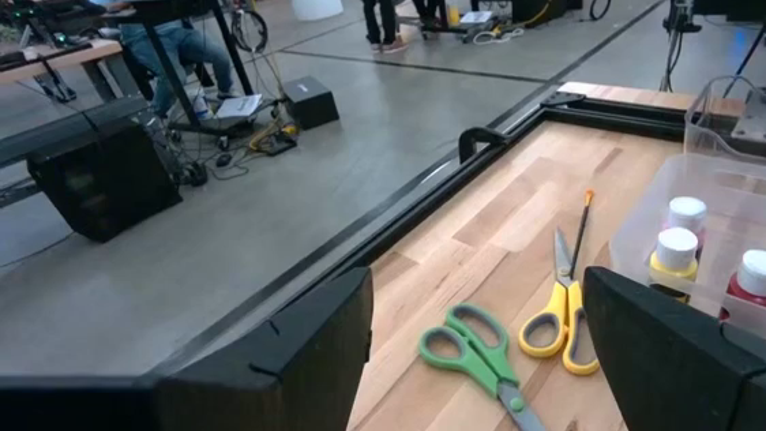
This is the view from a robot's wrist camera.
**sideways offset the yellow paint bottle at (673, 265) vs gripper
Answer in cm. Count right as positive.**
+16.8

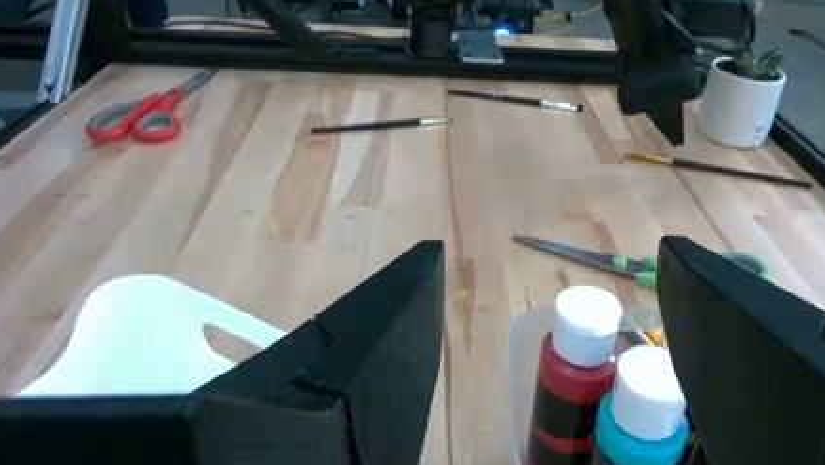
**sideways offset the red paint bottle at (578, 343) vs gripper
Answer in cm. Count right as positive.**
+1.7

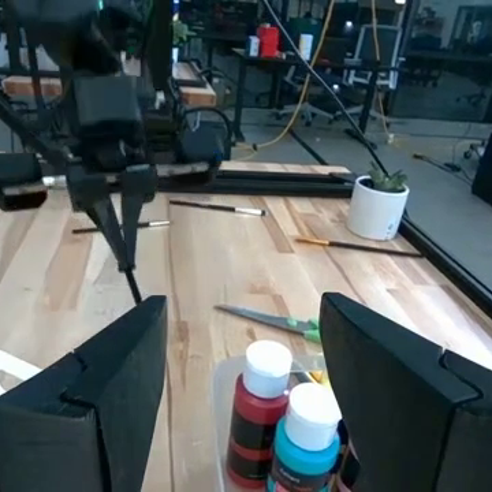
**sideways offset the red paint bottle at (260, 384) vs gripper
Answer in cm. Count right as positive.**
+1.6

